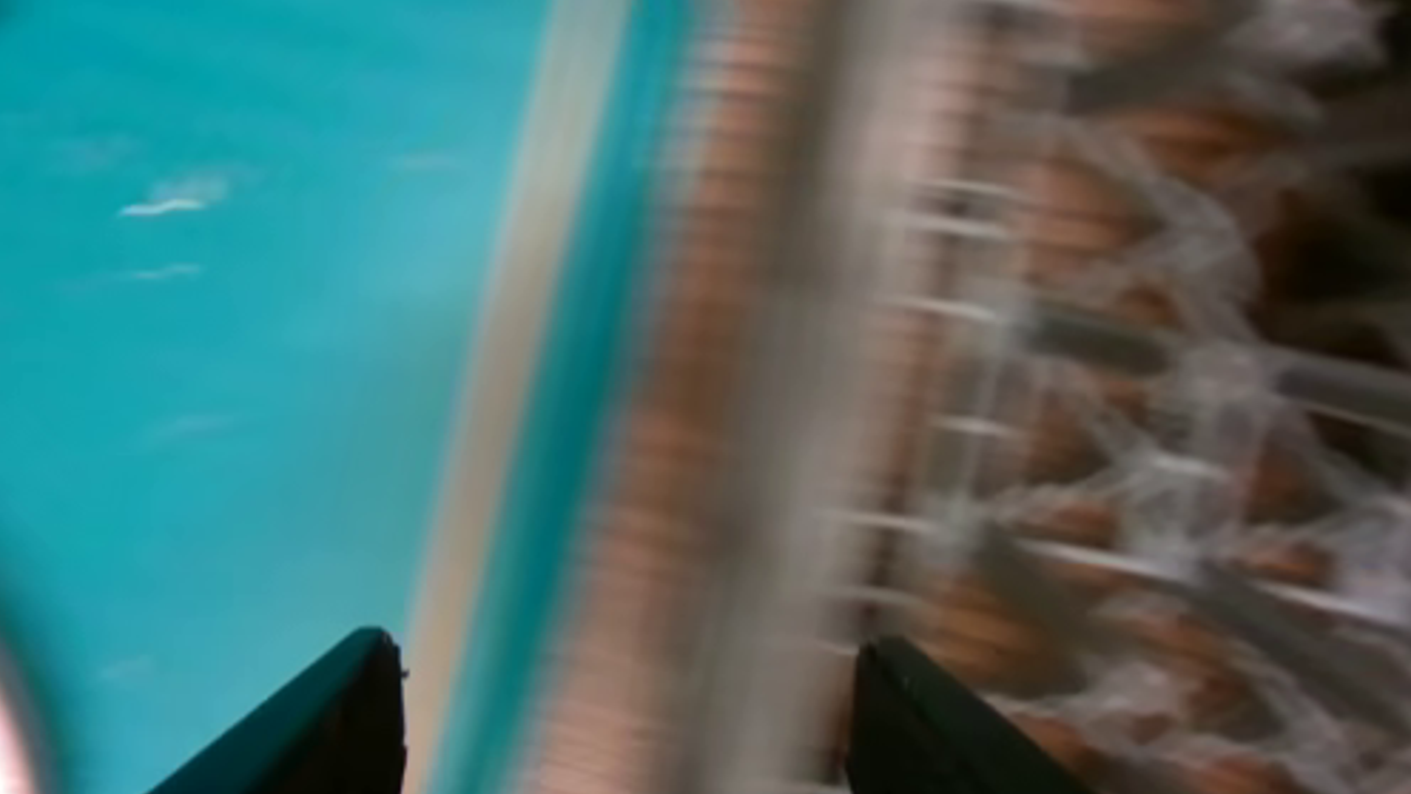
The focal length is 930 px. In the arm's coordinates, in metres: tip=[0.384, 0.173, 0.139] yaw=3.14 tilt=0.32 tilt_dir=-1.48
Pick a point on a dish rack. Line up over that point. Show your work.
Dish rack: pixel (1236, 607)
Going straight down, the gripper lands at: (642, 420)
Gap right in the image ~ 0.143 m
Gap up in the image ~ -0.043 m
Image right, in the arm's axes = (cos(yaw), sin(yaw)) = (cos(3.14), sin(3.14)) = (-1.000, 0.002)
Image up, in the arm's axes = (-sin(yaw), cos(yaw)) = (-0.002, -1.000)
Move = gap right * image right + gap up * image up = 0.143 * (-1.000, 0.002) + (-0.043) * (-0.002, -1.000) = (-0.143, 0.043) m
New position = tip + move = (0.384, 0.173) + (-0.143, 0.043) = (0.241, 0.216) m
Distance to move = sqrt((-0.143)**2 + 0.043**2) = 0.149 m
Lined up to begin with (within 0.02 m)? 0.149 >= 0.02, so no
